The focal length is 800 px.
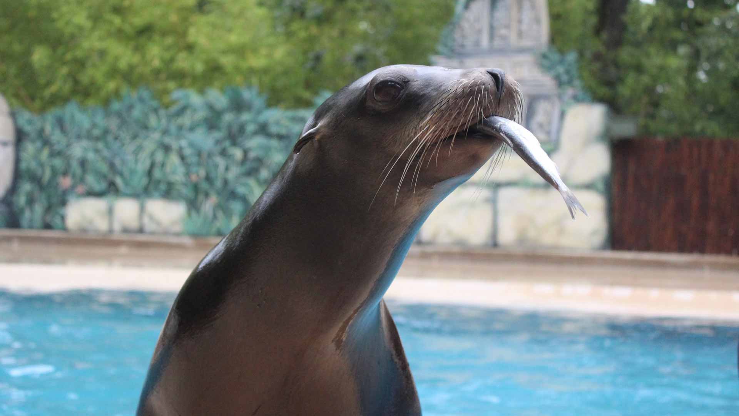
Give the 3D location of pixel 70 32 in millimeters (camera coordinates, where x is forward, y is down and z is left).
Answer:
(16969, -3724, 6370)

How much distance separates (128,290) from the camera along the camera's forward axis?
852cm

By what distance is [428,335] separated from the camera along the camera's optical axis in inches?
257

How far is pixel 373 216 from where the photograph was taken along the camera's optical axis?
5.16 ft

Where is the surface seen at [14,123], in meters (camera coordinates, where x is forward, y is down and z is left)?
(13.43, -1.43, 5.98)

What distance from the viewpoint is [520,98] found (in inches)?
59.1

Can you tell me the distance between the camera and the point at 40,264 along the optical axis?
1087cm

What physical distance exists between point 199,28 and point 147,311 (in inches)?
403

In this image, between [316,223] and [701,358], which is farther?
[701,358]

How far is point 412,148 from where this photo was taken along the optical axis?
150 centimetres

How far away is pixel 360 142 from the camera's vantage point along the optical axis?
5.19ft

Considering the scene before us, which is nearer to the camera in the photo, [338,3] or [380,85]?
[380,85]

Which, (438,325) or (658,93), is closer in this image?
(438,325)

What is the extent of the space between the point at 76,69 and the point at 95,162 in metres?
5.17

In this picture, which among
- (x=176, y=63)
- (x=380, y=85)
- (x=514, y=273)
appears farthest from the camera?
(x=176, y=63)

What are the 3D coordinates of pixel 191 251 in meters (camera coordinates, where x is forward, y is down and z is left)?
(10.77, 0.59, 2.41)

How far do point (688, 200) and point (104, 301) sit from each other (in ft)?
25.2

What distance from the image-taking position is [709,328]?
6770 millimetres

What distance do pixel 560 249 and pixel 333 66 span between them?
8695mm

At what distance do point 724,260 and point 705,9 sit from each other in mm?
9700

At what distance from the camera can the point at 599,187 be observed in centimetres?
1104

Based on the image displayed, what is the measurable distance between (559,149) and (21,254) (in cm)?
767

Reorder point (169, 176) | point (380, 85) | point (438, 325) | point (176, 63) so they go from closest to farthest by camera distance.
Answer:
1. point (380, 85)
2. point (438, 325)
3. point (169, 176)
4. point (176, 63)
